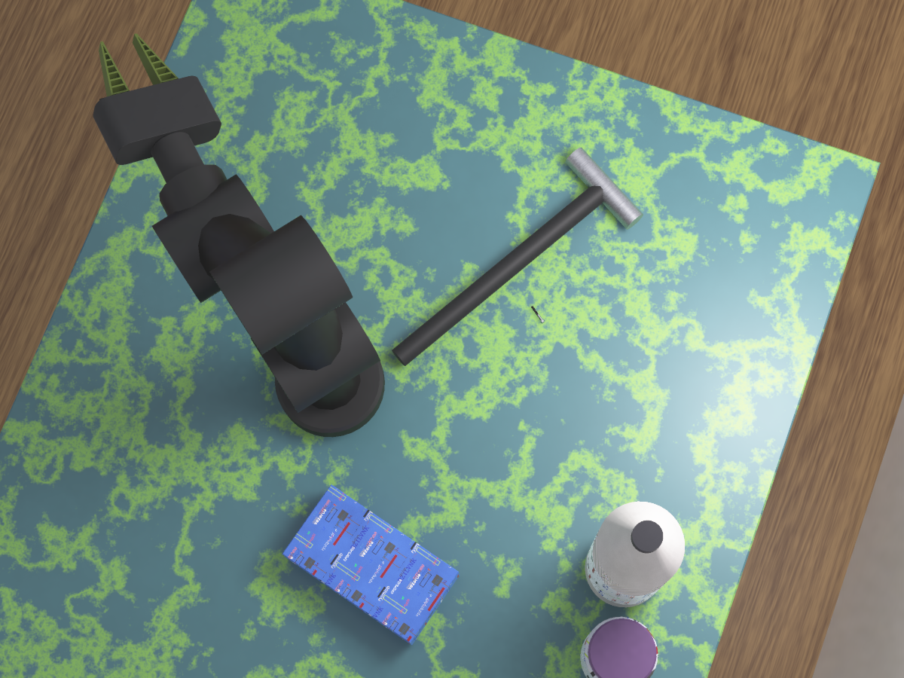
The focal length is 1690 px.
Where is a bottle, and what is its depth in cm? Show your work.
Position in the image: (634, 554)
Edge pixels: (603, 524), (663, 584)
Size in pixels = √((663 - 603)² + (584 - 524)²) = 85 px
Actual size ≈ 8.4 cm
Distance = focal length · actual size / size in pixels = 1690 · 8.4 / 85 = 167.0 cm
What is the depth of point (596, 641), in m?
1.79
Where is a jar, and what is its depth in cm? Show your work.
Position in the image: (619, 650)
Edge pixels: (581, 647), (656, 647)
Size in pixels = 656 - 581 = 75 px
Actual size ≈ 8.0 cm
Distance = focal length · actual size / size in pixels = 1690 · 8.0 / 75 = 180.3 cm
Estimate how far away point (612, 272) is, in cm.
200.5
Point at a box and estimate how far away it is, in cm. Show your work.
Position in the image: (371, 564)
Edge pixels: (307, 519), (436, 609)
Size in pixels = √((436 - 307)² + (609 - 519)²) = 157 px
Actual size ≈ 17.6 cm
Distance = focal length · actual size / size in pixels = 1690 · 17.6 / 157 = 189.5 cm
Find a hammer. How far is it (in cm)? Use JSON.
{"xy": [526, 251], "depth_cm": 198.6}
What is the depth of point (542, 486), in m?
1.95
